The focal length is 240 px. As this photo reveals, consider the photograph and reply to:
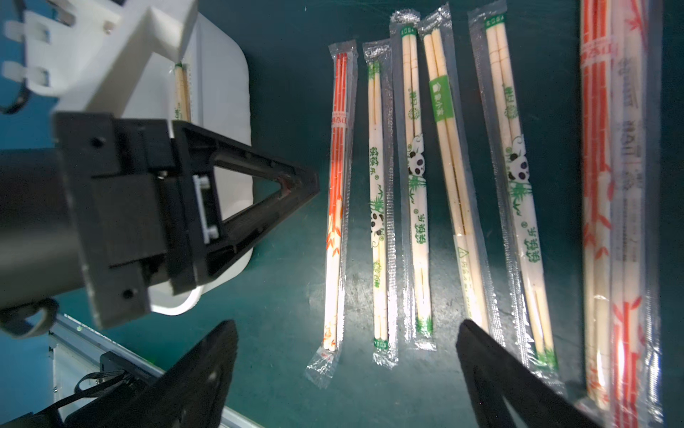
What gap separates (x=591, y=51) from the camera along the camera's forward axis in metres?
0.132

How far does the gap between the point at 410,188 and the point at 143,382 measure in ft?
1.305

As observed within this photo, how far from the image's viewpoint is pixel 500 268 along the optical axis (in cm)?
15.5

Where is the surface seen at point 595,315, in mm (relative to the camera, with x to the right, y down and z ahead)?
(142, 57, 134)

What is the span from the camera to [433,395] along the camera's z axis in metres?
0.173

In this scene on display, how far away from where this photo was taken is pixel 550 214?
14.5 centimetres

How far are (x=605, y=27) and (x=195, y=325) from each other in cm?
40.7

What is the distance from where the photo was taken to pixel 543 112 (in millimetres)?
145

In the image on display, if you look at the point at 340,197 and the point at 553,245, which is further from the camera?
the point at 340,197

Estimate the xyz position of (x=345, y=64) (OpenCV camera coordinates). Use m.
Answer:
(0.003, -0.106, 0.194)

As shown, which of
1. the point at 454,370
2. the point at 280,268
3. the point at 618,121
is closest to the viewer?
the point at 618,121

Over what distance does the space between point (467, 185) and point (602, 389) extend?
12.6 centimetres

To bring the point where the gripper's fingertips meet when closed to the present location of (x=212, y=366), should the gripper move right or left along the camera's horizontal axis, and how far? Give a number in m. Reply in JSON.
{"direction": "left", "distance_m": 0.045}

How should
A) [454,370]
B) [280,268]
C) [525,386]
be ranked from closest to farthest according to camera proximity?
[525,386] < [454,370] < [280,268]

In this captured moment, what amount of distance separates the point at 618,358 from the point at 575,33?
171 mm

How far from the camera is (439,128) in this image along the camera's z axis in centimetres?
16.6

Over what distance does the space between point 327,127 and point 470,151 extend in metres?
0.110

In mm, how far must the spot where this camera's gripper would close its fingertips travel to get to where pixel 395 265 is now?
96

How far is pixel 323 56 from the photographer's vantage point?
0.203 m

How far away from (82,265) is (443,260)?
0.599 ft

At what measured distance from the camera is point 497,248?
0.155 meters

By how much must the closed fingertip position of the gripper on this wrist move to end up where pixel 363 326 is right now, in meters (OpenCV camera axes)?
(0.017, 0.040, 0.099)

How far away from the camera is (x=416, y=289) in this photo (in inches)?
6.91

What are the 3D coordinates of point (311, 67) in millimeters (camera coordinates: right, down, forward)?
(-25, -111, 207)

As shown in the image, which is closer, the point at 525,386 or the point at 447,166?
the point at 525,386

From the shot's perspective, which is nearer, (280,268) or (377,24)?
(377,24)

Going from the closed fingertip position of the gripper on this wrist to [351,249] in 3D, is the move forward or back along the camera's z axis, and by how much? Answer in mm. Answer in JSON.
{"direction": "forward", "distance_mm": 101}
